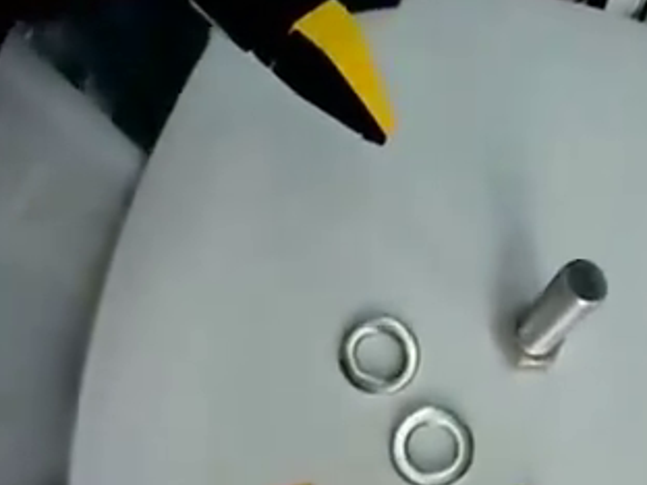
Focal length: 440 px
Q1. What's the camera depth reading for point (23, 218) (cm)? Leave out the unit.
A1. 20.5

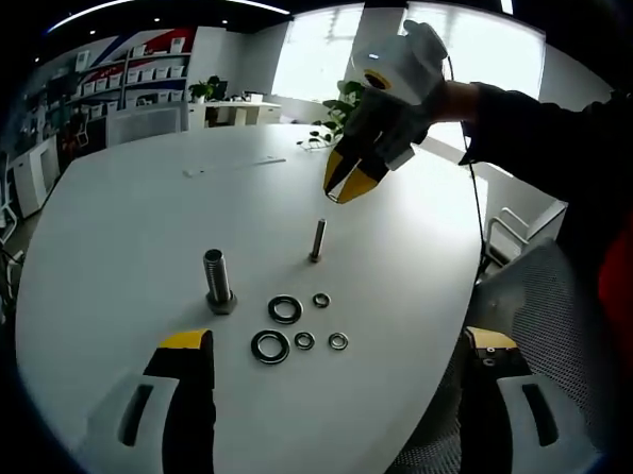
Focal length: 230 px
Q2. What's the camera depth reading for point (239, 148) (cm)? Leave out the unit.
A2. 69.9

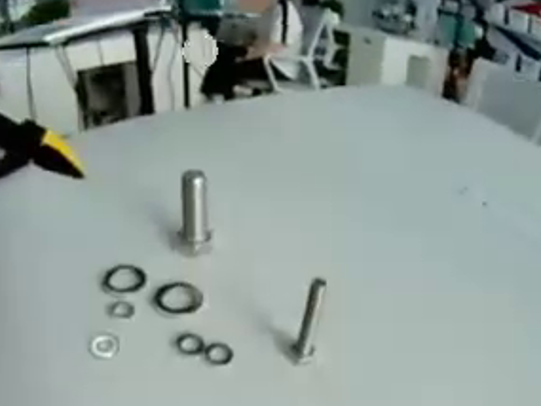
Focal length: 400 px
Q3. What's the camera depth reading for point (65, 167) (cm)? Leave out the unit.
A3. 28.5

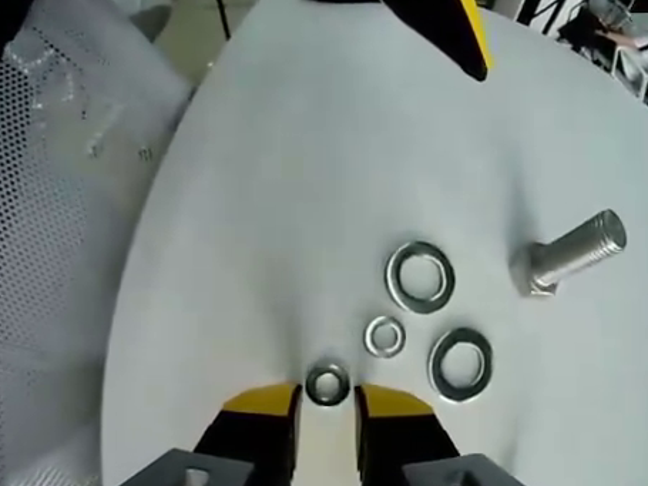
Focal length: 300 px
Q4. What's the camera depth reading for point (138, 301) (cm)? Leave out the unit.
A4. 13.3

